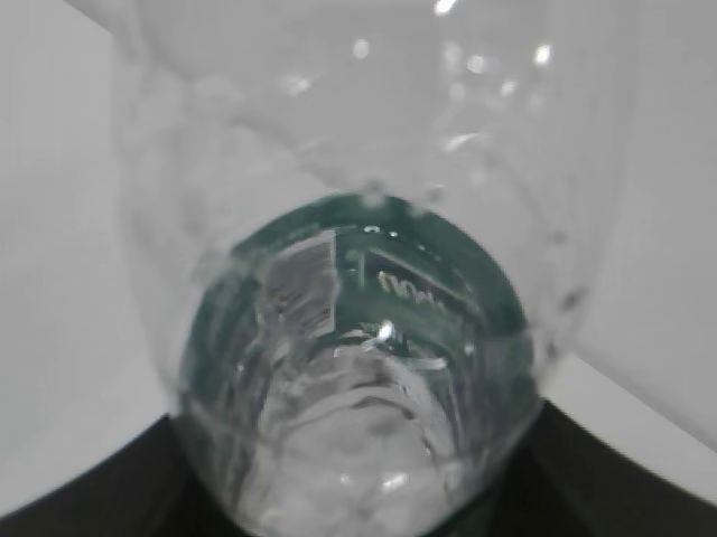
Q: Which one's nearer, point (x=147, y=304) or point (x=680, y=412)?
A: point (x=147, y=304)
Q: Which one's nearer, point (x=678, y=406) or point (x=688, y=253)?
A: point (x=688, y=253)
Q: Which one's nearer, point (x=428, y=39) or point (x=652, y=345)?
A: point (x=428, y=39)
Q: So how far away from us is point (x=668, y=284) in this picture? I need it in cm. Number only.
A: 42.4
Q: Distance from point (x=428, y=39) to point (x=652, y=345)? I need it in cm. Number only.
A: 30.6
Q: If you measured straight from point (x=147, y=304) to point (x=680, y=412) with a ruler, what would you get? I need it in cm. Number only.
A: 44.4
